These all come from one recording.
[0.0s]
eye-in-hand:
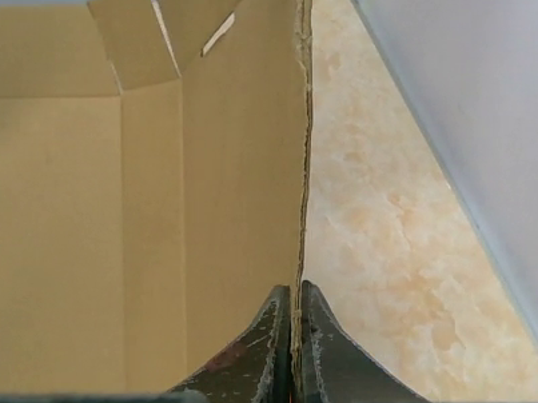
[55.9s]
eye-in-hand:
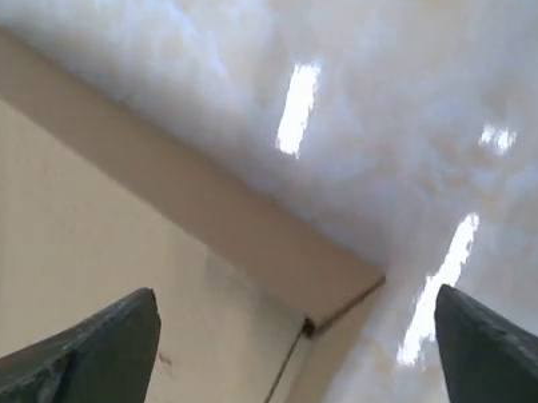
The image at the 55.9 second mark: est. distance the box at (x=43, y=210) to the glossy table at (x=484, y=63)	169 millimetres
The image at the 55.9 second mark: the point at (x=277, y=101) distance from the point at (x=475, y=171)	84 millimetres
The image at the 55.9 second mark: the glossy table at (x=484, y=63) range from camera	171 millimetres
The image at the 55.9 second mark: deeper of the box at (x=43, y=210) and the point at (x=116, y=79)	The point at (x=116, y=79)
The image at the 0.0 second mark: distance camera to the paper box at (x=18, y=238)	370 millimetres
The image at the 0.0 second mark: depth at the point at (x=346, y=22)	651 millimetres
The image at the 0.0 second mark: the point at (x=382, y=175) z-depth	542 millimetres
